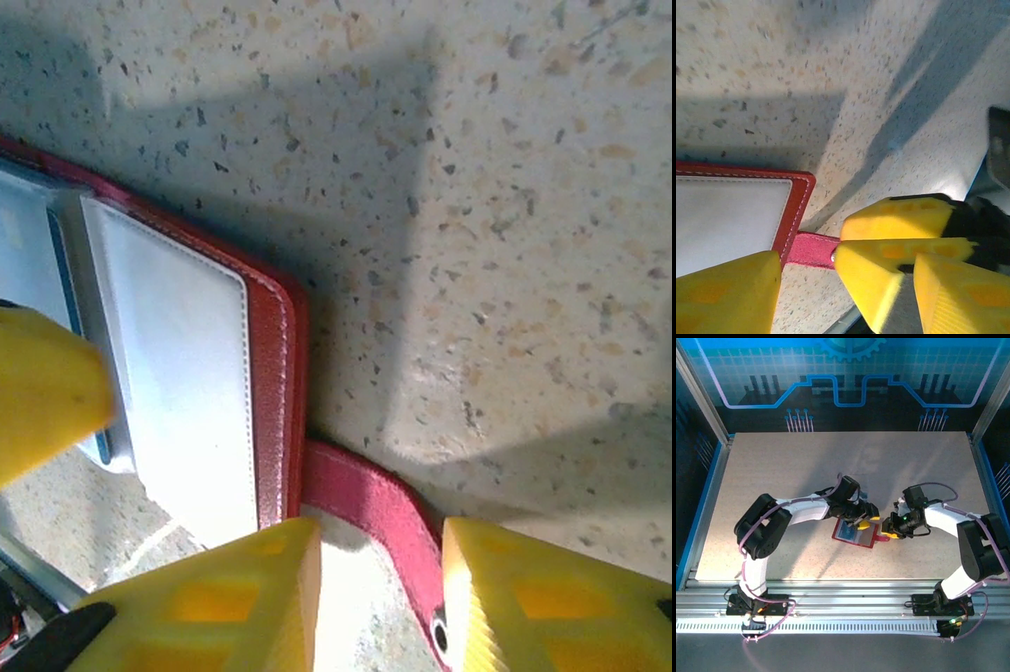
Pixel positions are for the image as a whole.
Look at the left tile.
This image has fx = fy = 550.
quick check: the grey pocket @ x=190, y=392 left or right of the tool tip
Left
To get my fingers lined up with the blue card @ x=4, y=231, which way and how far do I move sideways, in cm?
Left by 10.6 cm
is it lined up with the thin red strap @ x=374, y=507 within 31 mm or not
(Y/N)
Y
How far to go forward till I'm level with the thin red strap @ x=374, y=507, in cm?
2.4 cm
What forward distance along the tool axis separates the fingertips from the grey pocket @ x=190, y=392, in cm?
4.4 cm
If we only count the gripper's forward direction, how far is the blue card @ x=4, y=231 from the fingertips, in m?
0.082 m
